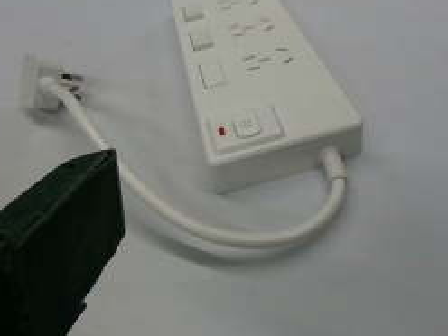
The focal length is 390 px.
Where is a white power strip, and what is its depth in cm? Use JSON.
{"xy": [277, 112], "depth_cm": 22.1}
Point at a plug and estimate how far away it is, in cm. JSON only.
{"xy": [40, 67], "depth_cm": 25.5}
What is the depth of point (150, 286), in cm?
18.1
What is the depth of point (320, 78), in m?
0.239
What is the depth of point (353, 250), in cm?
18.5
